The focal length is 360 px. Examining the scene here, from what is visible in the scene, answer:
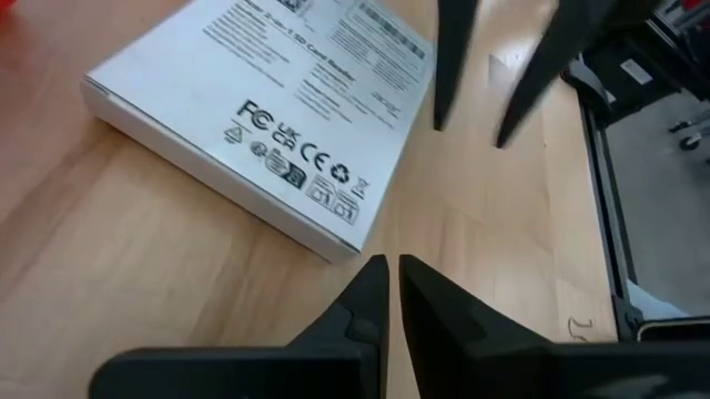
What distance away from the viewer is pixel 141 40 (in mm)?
100

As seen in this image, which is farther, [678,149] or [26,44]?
[678,149]

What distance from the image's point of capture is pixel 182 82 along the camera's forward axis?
10.1 centimetres

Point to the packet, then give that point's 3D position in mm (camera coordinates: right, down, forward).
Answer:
(266, 111), at (-28, -28, 111)

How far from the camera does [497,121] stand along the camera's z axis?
0.669 feet

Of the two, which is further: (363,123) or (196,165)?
(363,123)

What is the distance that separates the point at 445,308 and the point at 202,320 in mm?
63

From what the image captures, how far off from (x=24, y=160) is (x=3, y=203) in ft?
0.04

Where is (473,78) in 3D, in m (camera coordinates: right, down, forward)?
(0.068, -0.074, 0.210)

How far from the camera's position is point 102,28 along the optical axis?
113 mm

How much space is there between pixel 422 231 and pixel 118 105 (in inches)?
4.23

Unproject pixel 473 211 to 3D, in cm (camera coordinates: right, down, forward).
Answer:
(5.2, 0.4, 16.3)

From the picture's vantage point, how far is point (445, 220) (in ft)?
0.50

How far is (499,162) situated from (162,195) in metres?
0.16

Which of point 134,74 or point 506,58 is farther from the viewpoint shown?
point 506,58

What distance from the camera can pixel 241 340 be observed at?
0.313ft

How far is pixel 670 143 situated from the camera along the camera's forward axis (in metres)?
3.09

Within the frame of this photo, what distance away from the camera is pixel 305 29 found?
13.3 centimetres
